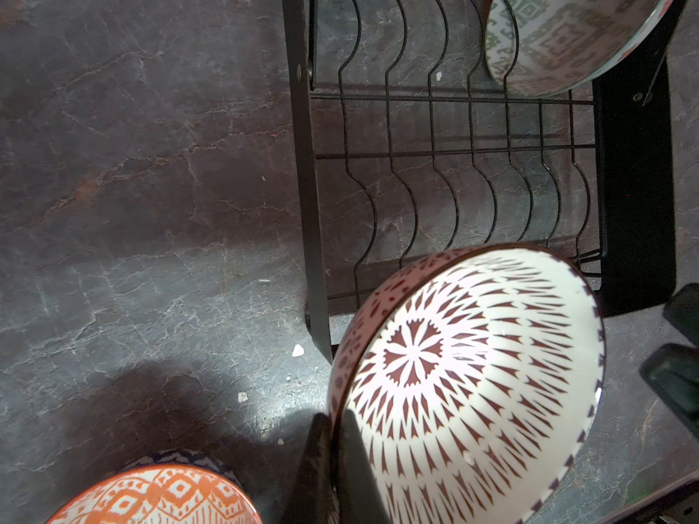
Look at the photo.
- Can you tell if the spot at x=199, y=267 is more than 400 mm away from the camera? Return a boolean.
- false
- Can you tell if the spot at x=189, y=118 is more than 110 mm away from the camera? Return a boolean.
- true
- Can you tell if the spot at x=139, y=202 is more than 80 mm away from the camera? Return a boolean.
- true
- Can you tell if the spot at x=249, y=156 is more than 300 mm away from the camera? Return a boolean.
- false
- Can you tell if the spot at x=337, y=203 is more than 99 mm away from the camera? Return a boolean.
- true
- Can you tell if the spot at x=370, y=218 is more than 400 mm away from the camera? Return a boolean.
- false
